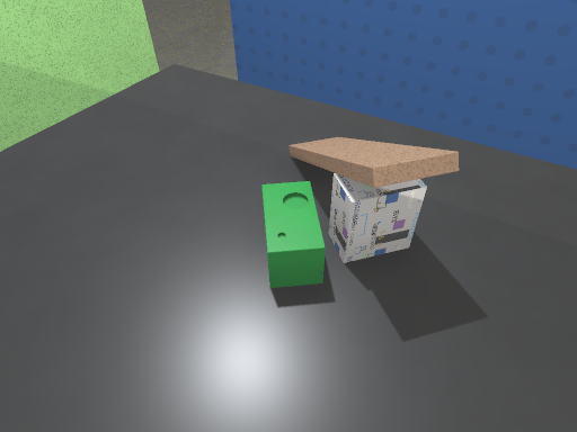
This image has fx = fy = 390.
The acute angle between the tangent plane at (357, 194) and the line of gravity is 89°.
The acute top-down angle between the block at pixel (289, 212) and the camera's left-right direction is 84°.
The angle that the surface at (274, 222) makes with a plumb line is 90°.
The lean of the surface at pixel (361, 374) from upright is 90°.
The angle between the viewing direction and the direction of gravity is 47°.
